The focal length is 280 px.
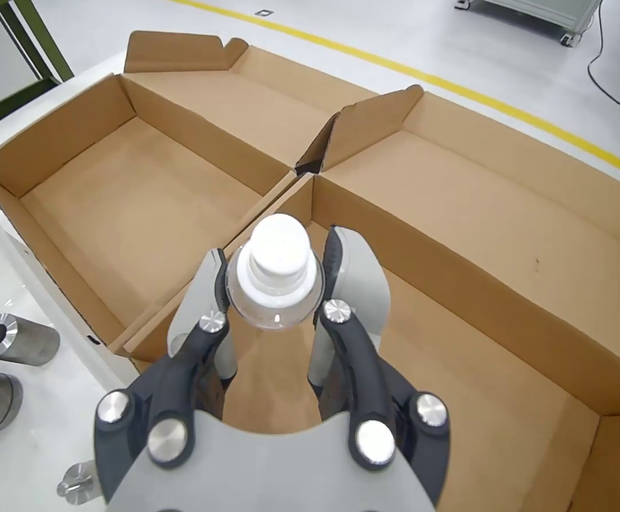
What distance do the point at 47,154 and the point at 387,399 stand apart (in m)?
0.473

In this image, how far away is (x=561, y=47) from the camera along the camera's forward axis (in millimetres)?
1717

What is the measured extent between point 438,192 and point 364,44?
1.889 m

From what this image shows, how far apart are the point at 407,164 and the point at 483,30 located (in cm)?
229.4

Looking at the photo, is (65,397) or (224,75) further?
(224,75)

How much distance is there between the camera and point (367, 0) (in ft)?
6.598

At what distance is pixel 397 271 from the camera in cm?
27.6

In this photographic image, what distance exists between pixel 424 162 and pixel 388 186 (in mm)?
92

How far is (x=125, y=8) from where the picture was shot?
2.038 m

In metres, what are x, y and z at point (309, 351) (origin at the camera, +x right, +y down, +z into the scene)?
(-0.003, 0.083, 0.246)

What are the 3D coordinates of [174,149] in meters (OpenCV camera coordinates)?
(-0.187, -0.146, 0.356)

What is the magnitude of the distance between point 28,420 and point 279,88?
52.5 centimetres

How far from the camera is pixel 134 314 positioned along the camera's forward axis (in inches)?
10.00

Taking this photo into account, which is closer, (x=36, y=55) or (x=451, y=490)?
(x=451, y=490)

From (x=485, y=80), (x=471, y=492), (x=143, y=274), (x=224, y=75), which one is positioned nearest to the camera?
(x=471, y=492)

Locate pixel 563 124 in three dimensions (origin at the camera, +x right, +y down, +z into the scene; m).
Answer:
(1.250, -0.644, 1.356)

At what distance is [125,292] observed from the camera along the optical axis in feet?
0.866

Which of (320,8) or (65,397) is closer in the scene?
(65,397)

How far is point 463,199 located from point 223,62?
17.70 inches

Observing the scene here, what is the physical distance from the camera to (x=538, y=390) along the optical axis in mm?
236

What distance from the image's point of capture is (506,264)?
8.79 inches

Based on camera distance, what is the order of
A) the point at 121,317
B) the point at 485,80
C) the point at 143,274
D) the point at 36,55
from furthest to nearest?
the point at 485,80 > the point at 36,55 > the point at 143,274 > the point at 121,317

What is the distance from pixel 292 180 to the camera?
0.820 ft
